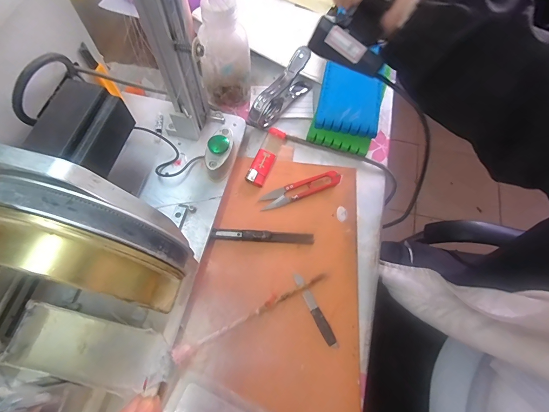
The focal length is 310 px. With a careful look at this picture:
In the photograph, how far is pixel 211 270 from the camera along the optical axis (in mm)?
347

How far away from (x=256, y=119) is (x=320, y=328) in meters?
0.26

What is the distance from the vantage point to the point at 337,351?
31.2 centimetres

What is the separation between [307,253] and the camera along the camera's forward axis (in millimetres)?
352

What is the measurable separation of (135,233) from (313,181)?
256mm

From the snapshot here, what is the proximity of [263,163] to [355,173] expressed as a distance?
11.8 centimetres

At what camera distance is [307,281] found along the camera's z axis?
33.7 cm

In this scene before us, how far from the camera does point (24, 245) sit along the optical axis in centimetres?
15.2

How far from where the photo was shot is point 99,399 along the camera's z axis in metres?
0.27

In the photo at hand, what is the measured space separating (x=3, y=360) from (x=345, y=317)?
1.006 ft

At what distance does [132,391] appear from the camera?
271 mm

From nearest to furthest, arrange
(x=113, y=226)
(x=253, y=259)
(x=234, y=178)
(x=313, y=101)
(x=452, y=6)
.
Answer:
1. (x=113, y=226)
2. (x=452, y=6)
3. (x=253, y=259)
4. (x=234, y=178)
5. (x=313, y=101)

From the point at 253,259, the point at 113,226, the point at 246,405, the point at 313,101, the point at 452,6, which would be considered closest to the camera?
the point at 113,226

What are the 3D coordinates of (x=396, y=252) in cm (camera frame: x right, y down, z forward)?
(18.3, 6.9, 46.8)

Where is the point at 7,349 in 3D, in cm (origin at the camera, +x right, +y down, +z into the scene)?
(-22.6, 12.1, 26.5)

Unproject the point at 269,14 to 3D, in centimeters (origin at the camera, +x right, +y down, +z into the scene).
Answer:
(-0.7, -30.9, 50.8)

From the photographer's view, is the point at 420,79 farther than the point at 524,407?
Yes

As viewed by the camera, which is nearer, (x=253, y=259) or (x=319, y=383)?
(x=319, y=383)

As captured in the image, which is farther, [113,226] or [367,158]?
[367,158]

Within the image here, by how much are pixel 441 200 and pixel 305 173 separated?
0.86 m

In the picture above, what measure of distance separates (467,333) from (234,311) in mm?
212

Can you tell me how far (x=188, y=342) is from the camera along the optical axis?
0.998 feet

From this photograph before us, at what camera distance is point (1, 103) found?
256 mm
